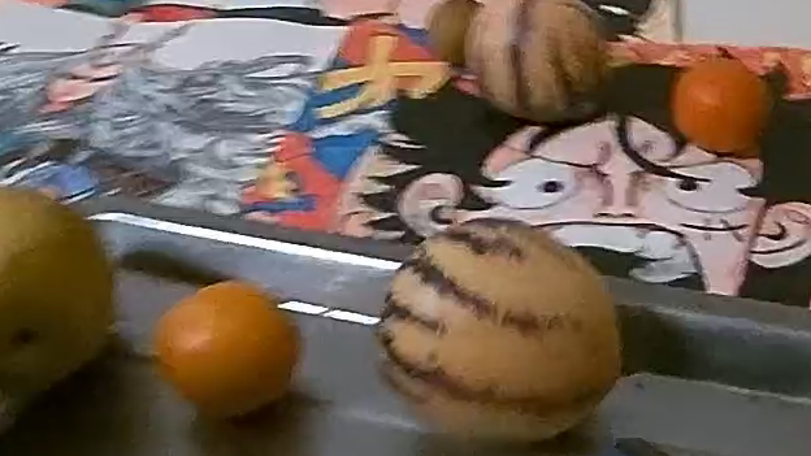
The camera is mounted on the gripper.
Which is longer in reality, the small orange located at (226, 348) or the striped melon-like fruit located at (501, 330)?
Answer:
striped melon-like fruit
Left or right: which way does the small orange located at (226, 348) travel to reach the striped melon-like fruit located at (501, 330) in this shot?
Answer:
right
